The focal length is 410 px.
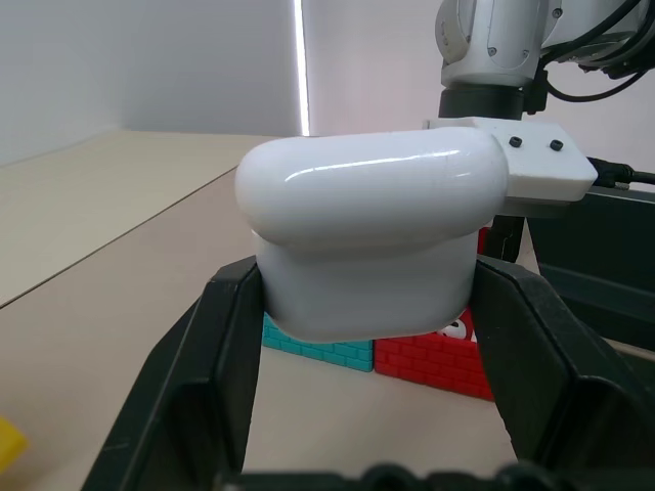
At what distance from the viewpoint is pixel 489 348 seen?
8.3 cm

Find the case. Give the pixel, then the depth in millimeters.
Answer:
(374,240), 77 millimeters

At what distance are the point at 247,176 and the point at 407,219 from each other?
30 millimetres

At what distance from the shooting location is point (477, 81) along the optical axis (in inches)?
8.65

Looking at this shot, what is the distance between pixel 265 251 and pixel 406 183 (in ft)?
0.107

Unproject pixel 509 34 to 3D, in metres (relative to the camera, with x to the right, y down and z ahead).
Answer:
(0.095, -0.112, 0.208)

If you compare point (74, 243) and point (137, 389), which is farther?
point (74, 243)

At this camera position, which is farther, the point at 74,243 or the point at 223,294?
the point at 74,243

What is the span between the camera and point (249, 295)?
83 millimetres

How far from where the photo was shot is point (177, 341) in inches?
2.61

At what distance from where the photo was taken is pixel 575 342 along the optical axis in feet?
0.205

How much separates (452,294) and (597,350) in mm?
31

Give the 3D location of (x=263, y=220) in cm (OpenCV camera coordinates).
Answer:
(-1.2, -0.5, 7.3)

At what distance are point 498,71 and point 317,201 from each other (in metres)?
0.192

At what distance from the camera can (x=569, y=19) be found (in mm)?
213

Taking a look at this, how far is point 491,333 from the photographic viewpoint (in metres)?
0.083

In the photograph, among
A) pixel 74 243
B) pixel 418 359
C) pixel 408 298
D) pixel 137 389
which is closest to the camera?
pixel 137 389

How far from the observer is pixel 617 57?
0.239 metres
